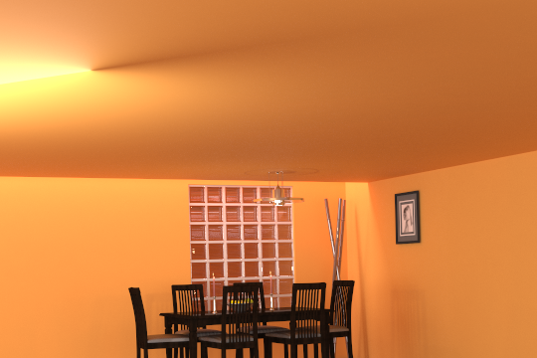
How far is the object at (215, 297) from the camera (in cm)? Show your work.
Edge pixels: (213, 275), (215, 312)
Physical size ≈ 29.0 cm
Size in pixels = √((215 - 213)² + (312 - 275)²) = 37 px
Focal length ≈ 880 px
Depth = focal length × physical size / size in pixels = 880 × 29.0 / 37 = 689.7 cm
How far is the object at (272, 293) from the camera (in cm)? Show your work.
Edge pixels: (273, 273), (272, 308)
Physical size ≈ 29.3 cm
Size in pixels = √((273 - 272)² + (308 - 273)²) = 35 px
Depth = focal length × physical size / size in pixels = 880 × 29.3 / 35 = 736.7 cm
